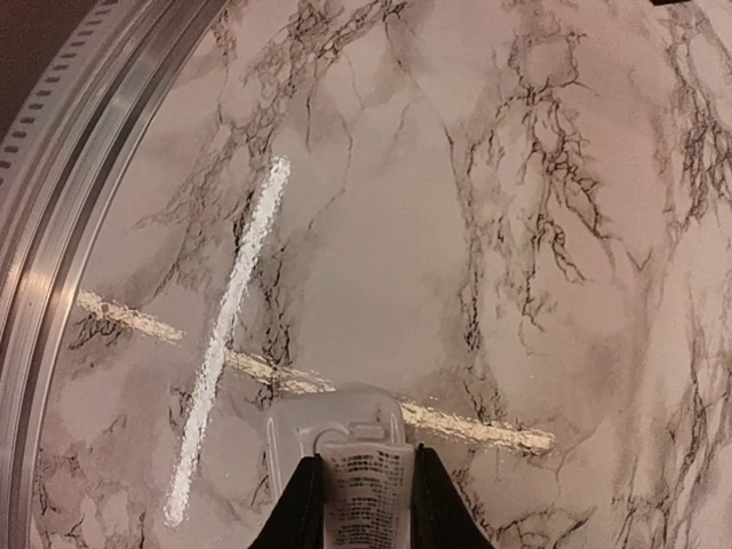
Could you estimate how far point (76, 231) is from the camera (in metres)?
0.162

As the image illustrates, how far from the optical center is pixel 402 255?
0.158m

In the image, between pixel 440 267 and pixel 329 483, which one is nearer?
pixel 329 483

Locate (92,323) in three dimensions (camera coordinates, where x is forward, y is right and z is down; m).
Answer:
(0.151, -0.121, 0.023)

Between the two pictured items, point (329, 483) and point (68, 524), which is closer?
point (329, 483)

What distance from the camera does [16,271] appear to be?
0.157 meters

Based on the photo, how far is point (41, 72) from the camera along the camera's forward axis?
19.3cm

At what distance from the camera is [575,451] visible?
0.448 feet

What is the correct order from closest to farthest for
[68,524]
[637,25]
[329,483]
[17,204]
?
[329,483], [68,524], [17,204], [637,25]

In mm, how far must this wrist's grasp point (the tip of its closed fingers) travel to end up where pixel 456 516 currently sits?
34

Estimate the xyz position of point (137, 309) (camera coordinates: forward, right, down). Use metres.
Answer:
(0.152, -0.095, 0.016)

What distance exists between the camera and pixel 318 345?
0.149 m

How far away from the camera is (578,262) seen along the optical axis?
0.516ft

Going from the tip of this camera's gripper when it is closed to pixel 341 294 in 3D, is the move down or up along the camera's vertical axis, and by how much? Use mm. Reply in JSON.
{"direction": "up", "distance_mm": 42}

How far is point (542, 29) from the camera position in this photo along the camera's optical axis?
19.5 cm

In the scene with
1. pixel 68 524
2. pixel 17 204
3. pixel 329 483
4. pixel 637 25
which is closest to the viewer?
pixel 329 483

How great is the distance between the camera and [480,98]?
17.8 cm

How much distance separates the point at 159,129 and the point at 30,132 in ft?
0.354

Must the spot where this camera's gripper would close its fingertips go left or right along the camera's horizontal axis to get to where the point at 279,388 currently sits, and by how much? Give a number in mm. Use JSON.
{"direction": "left", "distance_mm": 32}

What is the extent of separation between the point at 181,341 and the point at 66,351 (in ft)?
0.210

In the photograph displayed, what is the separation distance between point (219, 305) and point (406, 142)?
0.108 m

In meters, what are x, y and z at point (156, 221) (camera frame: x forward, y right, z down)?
(0.162, -0.091, -0.023)

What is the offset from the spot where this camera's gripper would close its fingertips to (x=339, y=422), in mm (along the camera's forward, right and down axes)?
(29, -8, -2)

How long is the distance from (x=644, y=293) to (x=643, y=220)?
3.8cm

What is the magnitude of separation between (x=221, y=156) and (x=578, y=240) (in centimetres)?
16.8

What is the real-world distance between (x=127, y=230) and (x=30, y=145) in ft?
0.369

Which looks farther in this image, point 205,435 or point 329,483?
point 205,435
